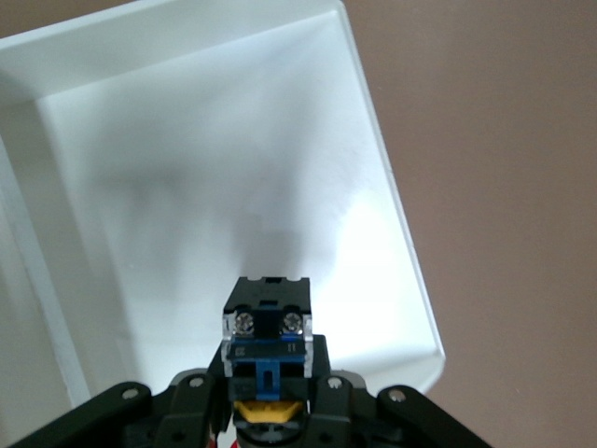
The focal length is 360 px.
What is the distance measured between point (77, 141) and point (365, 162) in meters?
0.195

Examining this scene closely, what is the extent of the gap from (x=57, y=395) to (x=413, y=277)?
0.838 ft

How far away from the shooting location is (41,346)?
235 mm

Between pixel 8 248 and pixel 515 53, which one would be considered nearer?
pixel 8 248

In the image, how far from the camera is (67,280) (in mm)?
242

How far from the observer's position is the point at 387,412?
0.104 meters

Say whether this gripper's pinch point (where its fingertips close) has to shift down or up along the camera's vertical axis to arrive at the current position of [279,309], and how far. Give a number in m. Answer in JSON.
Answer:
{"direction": "up", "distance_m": 0.030}

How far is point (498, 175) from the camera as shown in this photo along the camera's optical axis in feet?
0.937

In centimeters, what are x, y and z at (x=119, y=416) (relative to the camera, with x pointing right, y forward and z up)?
(-5.1, 10.1, -5.4)

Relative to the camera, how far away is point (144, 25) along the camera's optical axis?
7.89 inches

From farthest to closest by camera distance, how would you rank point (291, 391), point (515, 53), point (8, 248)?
point (515, 53), point (8, 248), point (291, 391)

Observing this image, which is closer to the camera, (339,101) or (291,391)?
(291,391)

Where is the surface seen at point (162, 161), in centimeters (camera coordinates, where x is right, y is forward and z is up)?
(-9.2, 24.1, 4.3)

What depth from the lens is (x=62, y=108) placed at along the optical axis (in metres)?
0.237

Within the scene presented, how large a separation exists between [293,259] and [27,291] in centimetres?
17.5

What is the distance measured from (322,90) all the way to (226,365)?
0.629ft

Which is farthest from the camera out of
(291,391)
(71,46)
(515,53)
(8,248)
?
(515,53)

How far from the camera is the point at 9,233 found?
23.0 centimetres

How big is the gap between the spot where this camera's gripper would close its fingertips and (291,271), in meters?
0.091

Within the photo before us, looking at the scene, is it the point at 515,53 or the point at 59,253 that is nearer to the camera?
the point at 59,253

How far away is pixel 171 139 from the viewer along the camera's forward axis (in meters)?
0.240

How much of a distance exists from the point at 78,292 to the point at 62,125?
0.113m

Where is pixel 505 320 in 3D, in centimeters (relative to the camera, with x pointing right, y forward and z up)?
(16.8, 29.5, -7.8)

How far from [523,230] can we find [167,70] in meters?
0.295

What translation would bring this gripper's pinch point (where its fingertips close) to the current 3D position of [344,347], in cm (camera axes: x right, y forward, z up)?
(4.2, 9.1, -2.7)

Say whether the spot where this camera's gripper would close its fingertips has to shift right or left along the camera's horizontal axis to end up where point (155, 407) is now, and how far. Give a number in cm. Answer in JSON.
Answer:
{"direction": "left", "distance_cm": 3.5}

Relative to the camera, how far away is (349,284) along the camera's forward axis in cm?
25.4
